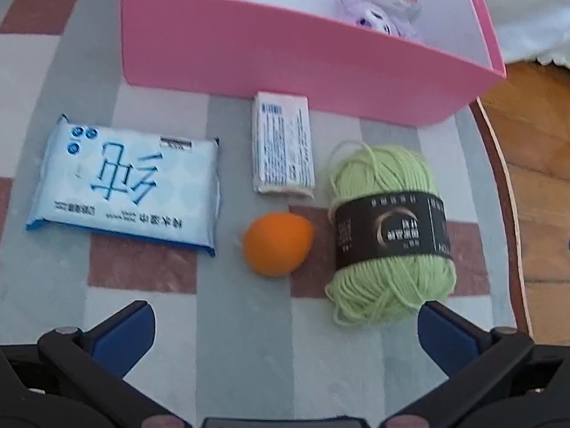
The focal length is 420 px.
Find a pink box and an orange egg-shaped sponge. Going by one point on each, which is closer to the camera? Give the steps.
Pink box: at (211, 15), depth ≈ 23.1 cm
Orange egg-shaped sponge: at (277, 242), depth ≈ 25.4 cm
Comparison: 23.1 < 25.4
Answer: pink box
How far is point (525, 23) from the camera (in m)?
0.42
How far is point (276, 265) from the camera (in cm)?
25.7
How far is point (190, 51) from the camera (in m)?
0.26
